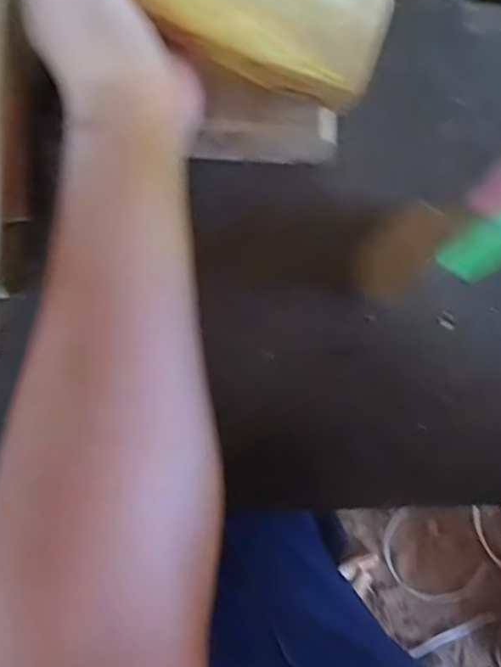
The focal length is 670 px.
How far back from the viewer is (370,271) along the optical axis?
1.147 ft

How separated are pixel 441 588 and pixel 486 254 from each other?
81.6 centimetres

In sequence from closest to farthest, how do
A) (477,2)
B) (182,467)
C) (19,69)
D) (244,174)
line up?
(182,467) → (19,69) → (244,174) → (477,2)

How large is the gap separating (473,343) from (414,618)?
0.753m

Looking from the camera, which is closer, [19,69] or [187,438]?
[187,438]

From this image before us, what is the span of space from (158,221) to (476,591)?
2.893ft

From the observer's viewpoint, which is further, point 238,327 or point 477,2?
point 477,2

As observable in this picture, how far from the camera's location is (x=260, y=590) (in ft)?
1.414

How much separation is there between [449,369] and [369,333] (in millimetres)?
43

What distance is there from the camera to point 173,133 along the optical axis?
1.043 ft

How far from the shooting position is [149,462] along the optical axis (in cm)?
24.6

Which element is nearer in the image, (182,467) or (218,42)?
(182,467)

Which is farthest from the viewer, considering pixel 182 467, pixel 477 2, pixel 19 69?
pixel 477 2

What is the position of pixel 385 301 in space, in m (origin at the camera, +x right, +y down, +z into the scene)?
(0.068, -0.015, 0.345)

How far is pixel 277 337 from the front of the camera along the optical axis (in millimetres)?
339

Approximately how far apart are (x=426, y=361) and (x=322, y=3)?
0.585 ft

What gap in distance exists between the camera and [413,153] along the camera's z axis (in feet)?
1.266

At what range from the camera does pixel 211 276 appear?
0.340 metres

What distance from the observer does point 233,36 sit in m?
0.328

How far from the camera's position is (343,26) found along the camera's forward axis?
0.334 m

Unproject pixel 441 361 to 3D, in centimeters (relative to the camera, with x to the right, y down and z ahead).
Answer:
(9.5, 1.5, 33.7)

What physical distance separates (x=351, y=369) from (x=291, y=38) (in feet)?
0.524

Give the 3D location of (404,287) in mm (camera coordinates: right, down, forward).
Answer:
(78, -23, 346)
